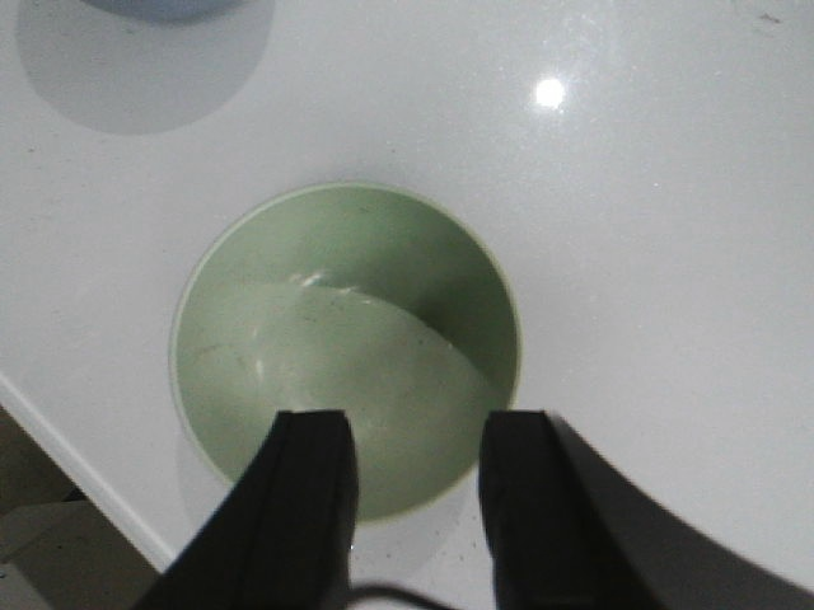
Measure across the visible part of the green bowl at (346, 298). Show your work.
True span ≈ 12.5 cm
Edges: (184, 296), (510, 393)
Span in the image = √((510 - 184)² + (393 - 296)²) = 340 px
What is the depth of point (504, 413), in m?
0.109
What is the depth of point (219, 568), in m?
0.075
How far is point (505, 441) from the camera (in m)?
0.101
